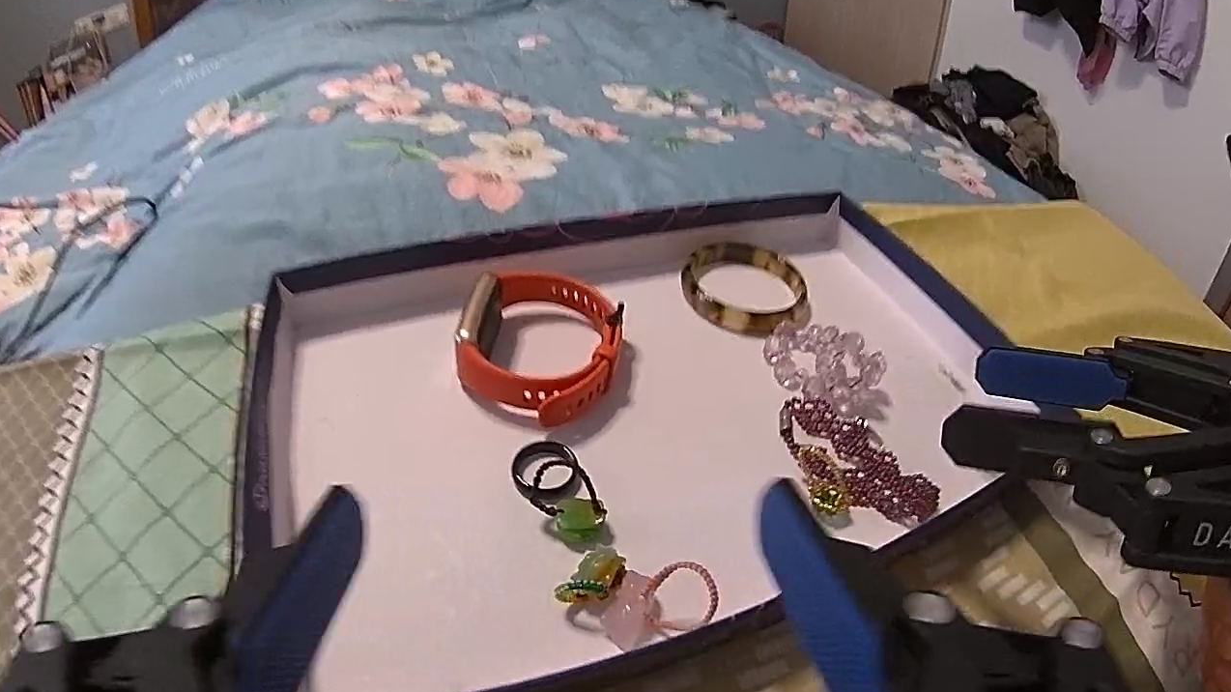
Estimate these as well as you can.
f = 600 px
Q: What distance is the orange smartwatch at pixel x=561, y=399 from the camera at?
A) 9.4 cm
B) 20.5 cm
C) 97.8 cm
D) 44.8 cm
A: B
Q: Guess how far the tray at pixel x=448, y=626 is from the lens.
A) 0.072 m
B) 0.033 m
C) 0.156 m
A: C
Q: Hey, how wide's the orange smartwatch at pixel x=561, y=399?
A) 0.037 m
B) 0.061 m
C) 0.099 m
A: B
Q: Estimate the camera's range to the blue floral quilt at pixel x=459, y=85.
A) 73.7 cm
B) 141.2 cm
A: A
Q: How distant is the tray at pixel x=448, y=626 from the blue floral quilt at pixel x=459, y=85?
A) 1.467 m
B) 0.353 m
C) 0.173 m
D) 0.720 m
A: D
